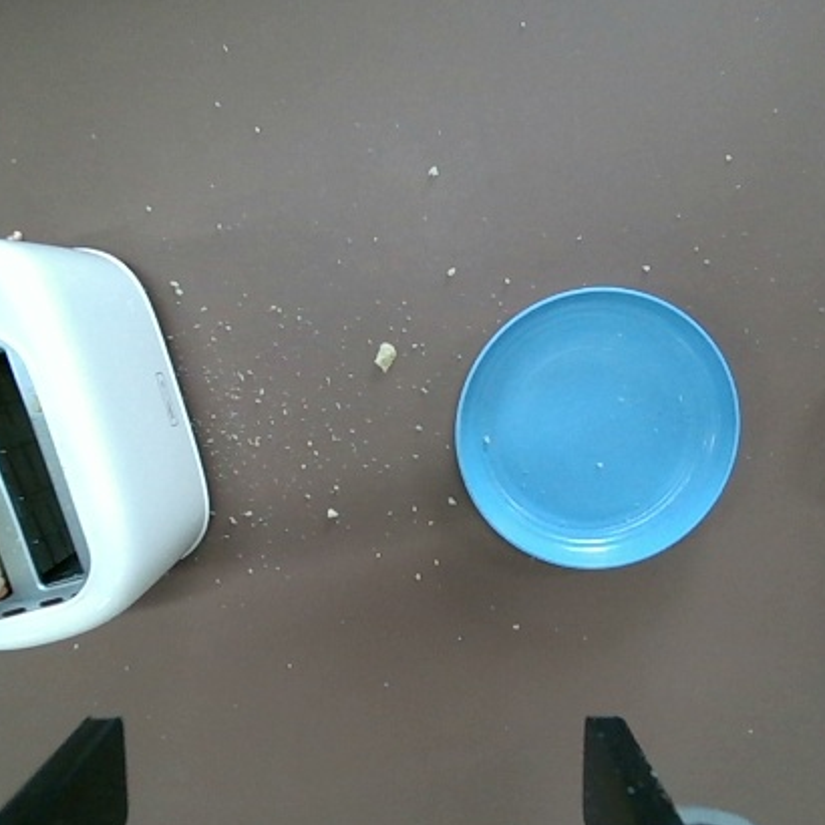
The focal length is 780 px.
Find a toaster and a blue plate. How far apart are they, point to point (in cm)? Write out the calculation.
Toaster: pixel (35, 339), depth ≈ 40.0 cm
Blue plate: pixel (598, 405), depth ≈ 55.6 cm
Difference in the image plane ≈ 32.9 cm
Depth difference = 55.6 − 40.0 = 15.6 cm
Distance = √(difference in the image plane² + depth difference²) = √(32.9² + 15.6²) = 36.4 cm
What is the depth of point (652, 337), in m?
0.541
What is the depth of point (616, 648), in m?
0.591
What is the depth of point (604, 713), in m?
0.599
